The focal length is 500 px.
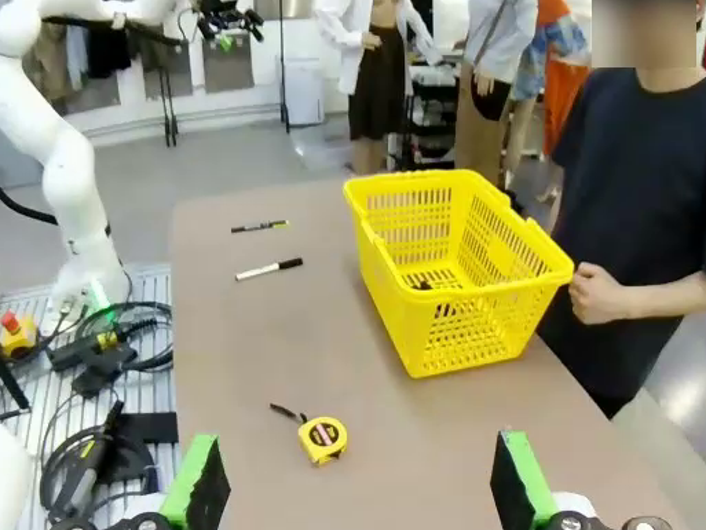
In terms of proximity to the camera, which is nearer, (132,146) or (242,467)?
(242,467)

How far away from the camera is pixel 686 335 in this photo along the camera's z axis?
84.11 inches

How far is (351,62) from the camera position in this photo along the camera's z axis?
2343 millimetres

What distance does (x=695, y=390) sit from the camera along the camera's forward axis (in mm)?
1822

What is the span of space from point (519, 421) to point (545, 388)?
0.08m

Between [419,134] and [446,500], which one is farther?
[419,134]

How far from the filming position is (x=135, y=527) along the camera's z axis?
3.38 inches

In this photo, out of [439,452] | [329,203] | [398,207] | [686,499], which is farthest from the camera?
[686,499]

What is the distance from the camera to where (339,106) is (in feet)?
14.91

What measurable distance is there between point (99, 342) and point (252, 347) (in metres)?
0.40

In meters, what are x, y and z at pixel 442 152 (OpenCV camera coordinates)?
(0.623, -0.790, 3.405)

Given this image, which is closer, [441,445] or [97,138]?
[441,445]

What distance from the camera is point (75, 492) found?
63.1 cm

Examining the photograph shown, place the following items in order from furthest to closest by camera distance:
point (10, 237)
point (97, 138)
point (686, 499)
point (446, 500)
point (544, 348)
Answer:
point (97, 138), point (10, 237), point (686, 499), point (544, 348), point (446, 500)

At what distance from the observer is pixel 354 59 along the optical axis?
2.32 m

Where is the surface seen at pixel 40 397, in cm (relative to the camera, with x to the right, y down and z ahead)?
(-63.1, 26.0, 84.8)

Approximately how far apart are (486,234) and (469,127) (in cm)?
152.7

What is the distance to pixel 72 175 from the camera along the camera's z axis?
88.8cm

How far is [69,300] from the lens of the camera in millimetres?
1001

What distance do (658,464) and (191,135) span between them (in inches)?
167.66

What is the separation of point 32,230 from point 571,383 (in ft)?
11.19

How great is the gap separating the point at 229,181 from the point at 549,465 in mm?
3184

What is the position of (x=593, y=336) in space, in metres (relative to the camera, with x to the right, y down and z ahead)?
(0.451, 0.130, 0.856)
